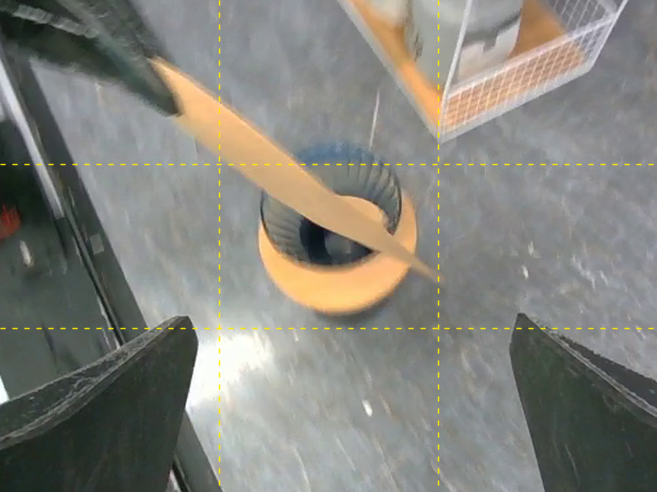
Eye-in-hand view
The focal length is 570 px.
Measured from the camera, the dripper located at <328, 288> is 41.3 centimetres away.
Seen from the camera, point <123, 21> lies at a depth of 20.9 centimetres.
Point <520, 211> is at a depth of 57.4 centimetres.
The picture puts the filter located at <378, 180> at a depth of 40.5 centimetres.
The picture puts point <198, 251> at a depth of 59.4 centimetres.
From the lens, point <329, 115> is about 63.7 centimetres away.
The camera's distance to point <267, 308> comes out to 56.5 centimetres.
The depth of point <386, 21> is 65.7 centimetres.
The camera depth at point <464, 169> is 59.8 centimetres.
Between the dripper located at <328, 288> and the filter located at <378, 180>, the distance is 8.6 centimetres.
